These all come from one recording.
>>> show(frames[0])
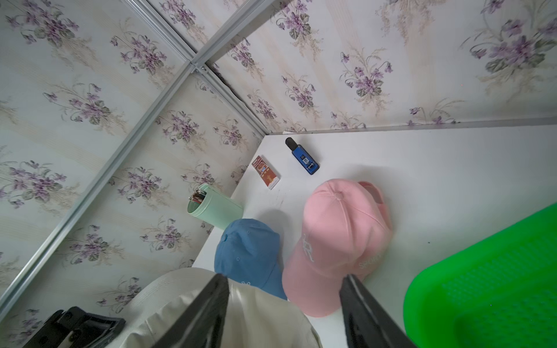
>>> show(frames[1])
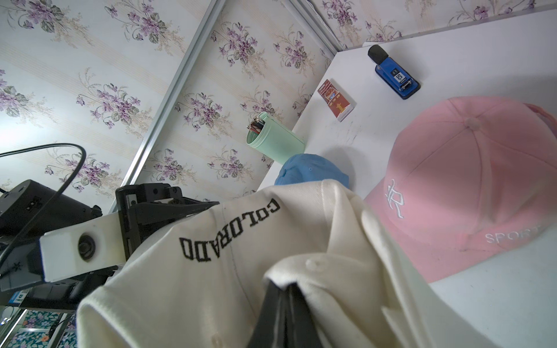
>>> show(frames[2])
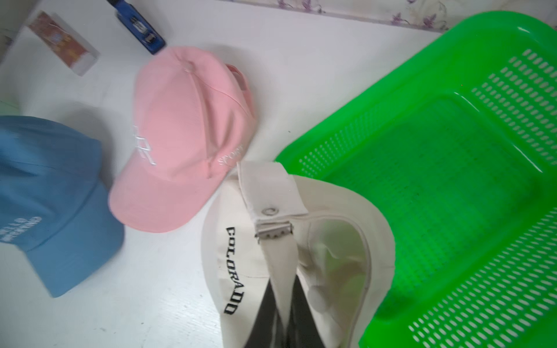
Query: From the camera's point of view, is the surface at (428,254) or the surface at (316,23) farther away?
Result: the surface at (316,23)
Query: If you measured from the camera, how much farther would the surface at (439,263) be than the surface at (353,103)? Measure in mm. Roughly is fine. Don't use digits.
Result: thirty-eight millimetres
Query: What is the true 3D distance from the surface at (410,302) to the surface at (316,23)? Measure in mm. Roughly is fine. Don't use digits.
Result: four hundred fifty-one millimetres
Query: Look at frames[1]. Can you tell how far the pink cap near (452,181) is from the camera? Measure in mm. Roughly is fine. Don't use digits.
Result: two hundred fourteen millimetres
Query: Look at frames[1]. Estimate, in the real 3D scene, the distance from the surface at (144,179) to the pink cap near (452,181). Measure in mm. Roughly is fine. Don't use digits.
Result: seven hundred ninety-two millimetres
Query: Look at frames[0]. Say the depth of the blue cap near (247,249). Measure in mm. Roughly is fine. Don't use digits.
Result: four hundred seventy millimetres
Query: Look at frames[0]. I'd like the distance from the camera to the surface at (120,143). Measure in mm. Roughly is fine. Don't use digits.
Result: six hundred twenty-one millimetres
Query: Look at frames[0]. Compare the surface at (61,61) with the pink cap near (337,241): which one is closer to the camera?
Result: the pink cap near (337,241)
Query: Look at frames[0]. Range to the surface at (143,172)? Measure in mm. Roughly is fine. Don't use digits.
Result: six hundred seventy-one millimetres
